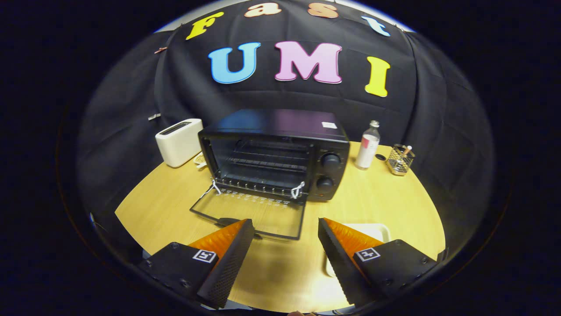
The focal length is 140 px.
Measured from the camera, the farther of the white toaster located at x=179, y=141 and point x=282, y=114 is the white toaster located at x=179, y=141.
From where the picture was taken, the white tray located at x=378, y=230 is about 10 inches away.
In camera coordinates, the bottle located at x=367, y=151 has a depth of 17 inches.
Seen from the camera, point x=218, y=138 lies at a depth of 11 inches.
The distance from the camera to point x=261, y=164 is 17 inches.
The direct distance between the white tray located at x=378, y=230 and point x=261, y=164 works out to 15 inches.
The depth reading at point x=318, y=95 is 27 inches.
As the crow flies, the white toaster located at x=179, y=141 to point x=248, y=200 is 16 inches.
